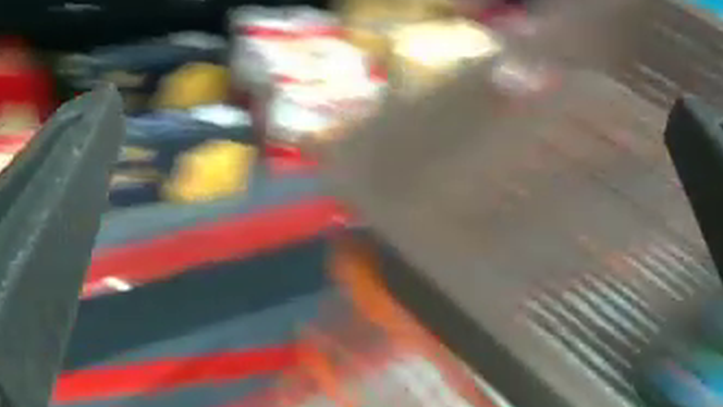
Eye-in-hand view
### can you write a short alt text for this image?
a blurry close-up of colorful packaged-looking items seen between two dark gripper fingers.

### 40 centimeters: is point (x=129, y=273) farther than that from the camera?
Yes.

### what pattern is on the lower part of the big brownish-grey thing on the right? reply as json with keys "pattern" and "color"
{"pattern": "stripes", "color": "white"}

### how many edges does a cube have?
12 edges

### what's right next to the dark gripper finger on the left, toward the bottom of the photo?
a blurry dark grey thing with red bands is right next to the left finger.

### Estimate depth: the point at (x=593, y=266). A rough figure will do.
The depth is 45 centimeters.

